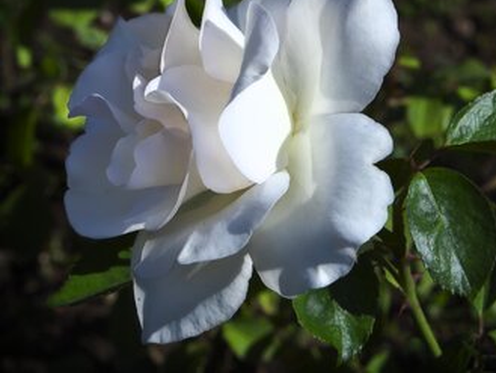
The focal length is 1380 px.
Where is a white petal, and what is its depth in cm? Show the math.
Pixel: (324, 204)
Edges: (281, 293), (367, 117)
Apparent span = sqrt((367 - 281)^2 + (293 - 117)^2) = 196 px
True span: about 4.7 cm
Depth = focal length * true span / apparent span = 1380 * 4.7 / 196 = 33.1 cm
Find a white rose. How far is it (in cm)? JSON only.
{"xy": [266, 144], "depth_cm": 33.8}
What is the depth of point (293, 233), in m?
0.33
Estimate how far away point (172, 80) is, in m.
0.34
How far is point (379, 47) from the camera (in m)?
0.34
